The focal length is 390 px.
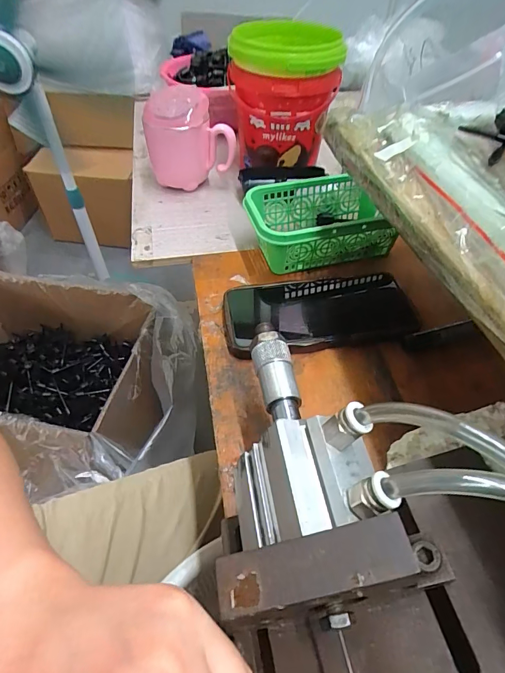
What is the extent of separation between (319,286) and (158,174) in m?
0.280

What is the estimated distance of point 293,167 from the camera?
504 mm

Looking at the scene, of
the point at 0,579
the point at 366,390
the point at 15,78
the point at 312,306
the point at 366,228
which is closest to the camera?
the point at 0,579

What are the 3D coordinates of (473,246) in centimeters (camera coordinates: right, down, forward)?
(10.8, -4.4, 18.9)

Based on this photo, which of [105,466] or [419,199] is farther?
[105,466]

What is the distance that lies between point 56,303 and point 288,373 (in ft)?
2.475

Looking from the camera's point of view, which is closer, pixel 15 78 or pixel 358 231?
pixel 358 231

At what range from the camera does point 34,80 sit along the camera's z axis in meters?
0.815

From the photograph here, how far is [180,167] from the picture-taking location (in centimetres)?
50.0

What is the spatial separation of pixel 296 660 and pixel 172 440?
1.590 ft

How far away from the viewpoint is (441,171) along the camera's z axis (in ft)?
0.750

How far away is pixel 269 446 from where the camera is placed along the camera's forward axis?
0.594 feet

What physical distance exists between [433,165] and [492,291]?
4.10 inches

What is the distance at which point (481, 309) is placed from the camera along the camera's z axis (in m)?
0.173

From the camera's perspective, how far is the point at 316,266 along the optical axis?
40.0 cm

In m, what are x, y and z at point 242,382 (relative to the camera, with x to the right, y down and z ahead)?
(-0.008, 0.037, 0.308)

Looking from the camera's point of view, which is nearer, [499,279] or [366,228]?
[499,279]

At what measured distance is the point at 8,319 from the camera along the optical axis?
2.913 feet

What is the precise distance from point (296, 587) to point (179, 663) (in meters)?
0.042

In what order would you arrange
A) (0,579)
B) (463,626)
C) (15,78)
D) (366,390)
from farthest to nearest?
(15,78) → (366,390) → (463,626) → (0,579)

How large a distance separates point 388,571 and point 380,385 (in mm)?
192

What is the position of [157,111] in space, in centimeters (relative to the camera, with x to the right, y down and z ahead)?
(-11.0, -25.9, 44.6)

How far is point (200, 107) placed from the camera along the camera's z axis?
0.450 metres
